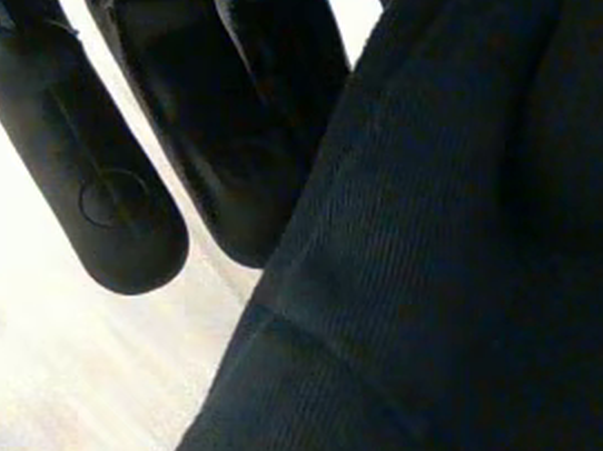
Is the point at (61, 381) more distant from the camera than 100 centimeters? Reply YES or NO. NO.
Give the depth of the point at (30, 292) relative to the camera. 51.8 centimeters.
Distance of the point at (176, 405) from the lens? 50.5 centimeters.
